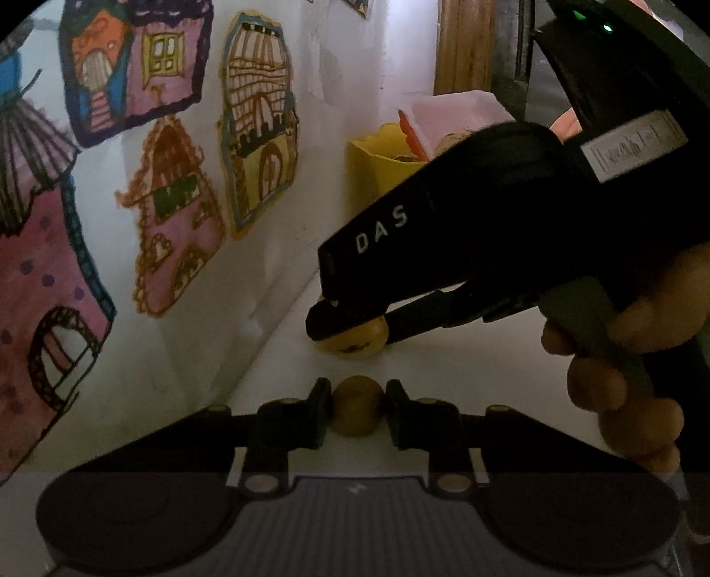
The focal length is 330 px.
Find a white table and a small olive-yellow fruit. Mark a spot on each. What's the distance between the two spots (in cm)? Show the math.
White table: at (466, 377), depth: about 18.6 cm
Small olive-yellow fruit: at (357, 406), depth: about 13.9 cm
Gap in the image plane: about 6.5 cm
Depth gap = 18.6 - 13.9 = 4.7 cm
Total distance = sqrt(gap in the image plane^2 + depth gap^2) = sqrt(6.5^2 + 4.7^2) = 8.0 cm
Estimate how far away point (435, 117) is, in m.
0.247
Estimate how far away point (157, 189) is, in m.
0.077
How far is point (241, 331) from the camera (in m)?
0.160
